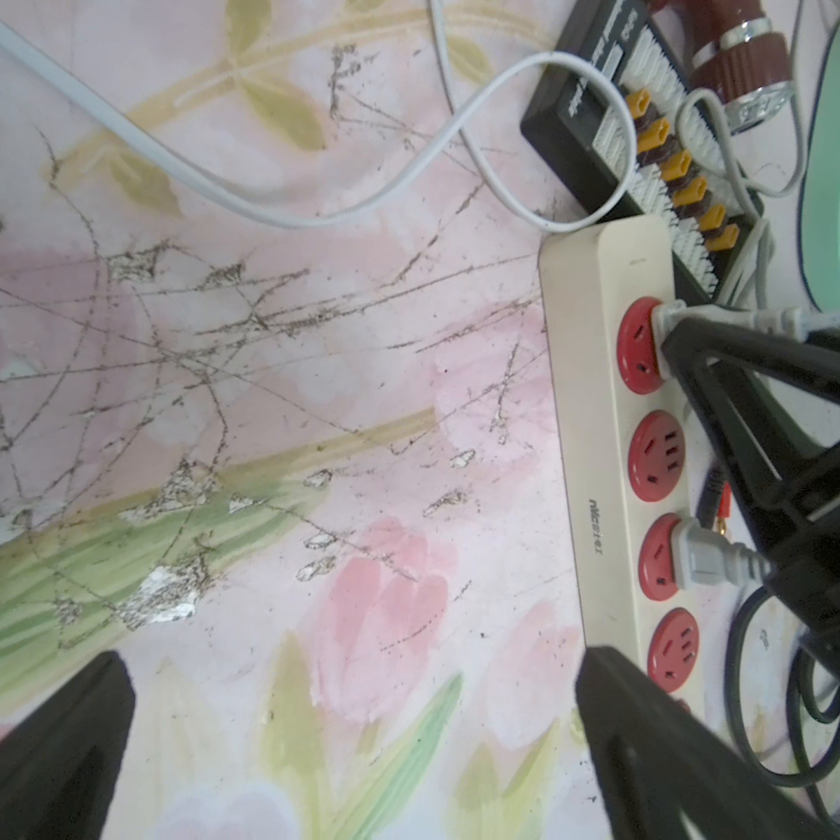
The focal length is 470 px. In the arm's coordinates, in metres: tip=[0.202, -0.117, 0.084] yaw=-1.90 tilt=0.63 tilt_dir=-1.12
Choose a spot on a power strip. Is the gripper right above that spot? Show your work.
Power strip: at (605, 267)
Going straight down, the gripper lands at: (261, 563)
Error right in the image: about 0.126 m
Error up in the image: about 0.096 m
Image right, in the arm's axes = (cos(yaw), sin(yaw)) = (cos(-1.90), sin(-1.90)) = (-0.323, -0.946)
Image up, in the arm's axes = (-sin(yaw), cos(yaw)) = (0.946, -0.323)
Move = error right * image right + error up * image up = 0.126 * (-0.323, -0.946) + 0.096 * (0.946, -0.323) = (0.050, -0.150) m
New position = tip + move = (0.202, -0.117) + (0.050, -0.150) = (0.252, -0.267) m
Distance to move = sqrt(0.050^2 + (-0.150)^2) = 0.158 m
Lined up (within 0.02 m)? 0.158 >= 0.02, so no
